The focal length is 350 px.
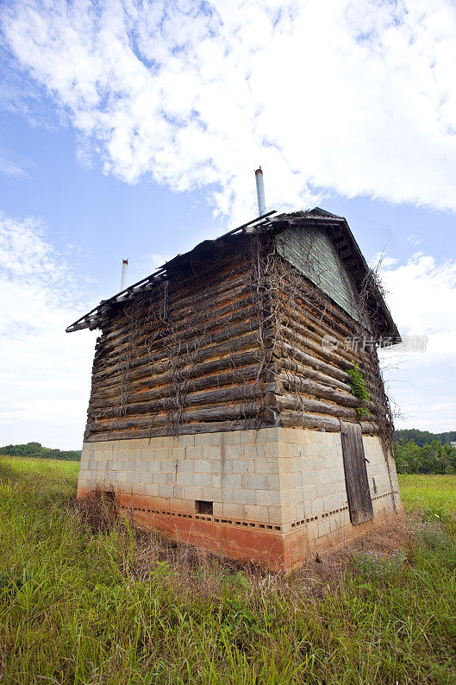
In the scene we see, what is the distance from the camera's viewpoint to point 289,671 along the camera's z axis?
293 cm

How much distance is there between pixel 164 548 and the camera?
639cm

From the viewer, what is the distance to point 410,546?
6.61 meters

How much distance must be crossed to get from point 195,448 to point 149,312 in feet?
13.3

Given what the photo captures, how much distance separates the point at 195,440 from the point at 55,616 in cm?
347

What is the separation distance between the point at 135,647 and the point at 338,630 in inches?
76.2

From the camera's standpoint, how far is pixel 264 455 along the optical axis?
5577mm

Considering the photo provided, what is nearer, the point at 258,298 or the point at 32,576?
the point at 32,576

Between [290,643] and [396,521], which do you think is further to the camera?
[396,521]

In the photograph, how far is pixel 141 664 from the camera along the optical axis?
120 inches

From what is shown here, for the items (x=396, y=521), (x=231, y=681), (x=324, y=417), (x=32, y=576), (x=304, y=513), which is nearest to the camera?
(x=231, y=681)

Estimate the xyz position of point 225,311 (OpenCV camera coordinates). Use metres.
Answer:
(-0.05, -0.64, 7.20)

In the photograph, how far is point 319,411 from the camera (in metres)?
6.90

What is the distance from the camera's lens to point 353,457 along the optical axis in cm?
792

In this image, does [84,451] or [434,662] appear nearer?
[434,662]

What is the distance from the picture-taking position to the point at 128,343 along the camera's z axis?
9.63 m

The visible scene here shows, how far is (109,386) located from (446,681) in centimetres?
893

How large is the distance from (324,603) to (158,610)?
185 cm

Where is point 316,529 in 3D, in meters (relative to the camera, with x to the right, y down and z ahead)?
(1.50, 3.15, 5.91)

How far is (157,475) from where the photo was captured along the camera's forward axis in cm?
744

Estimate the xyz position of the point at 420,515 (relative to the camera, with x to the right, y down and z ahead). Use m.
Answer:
(5.70, 5.13, 10.38)

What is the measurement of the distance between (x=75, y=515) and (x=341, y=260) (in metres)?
9.89

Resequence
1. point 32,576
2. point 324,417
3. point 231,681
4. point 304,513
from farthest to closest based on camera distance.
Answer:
point 324,417
point 304,513
point 32,576
point 231,681
